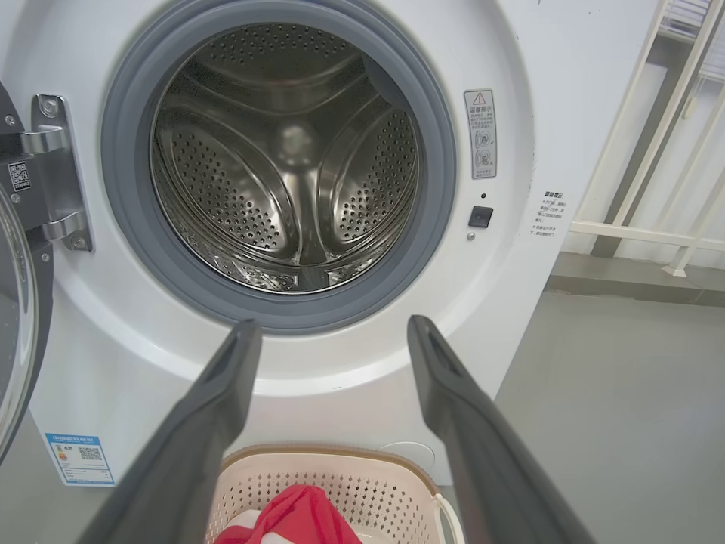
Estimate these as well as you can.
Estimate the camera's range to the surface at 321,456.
The image puts the surface at 321,456 at a depth of 0.494m.
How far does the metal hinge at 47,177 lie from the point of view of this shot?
The estimated depth of the metal hinge at 47,177 from the camera is 0.284m.
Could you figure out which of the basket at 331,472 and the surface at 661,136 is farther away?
Of the two, the basket at 331,472 and the surface at 661,136, the farther is the surface at 661,136.
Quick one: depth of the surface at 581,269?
From the lens, the surface at 581,269 is about 1.509m away.
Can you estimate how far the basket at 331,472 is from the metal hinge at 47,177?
Between the metal hinge at 47,177 and the basket at 331,472, the distance is 0.468m.
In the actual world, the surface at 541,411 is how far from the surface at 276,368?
The straight-line distance between the surface at 541,411 and the surface at 276,368 is 0.636m.
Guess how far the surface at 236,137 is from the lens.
In camera coordinates, the surface at 236,137 has a depth of 0.621m.
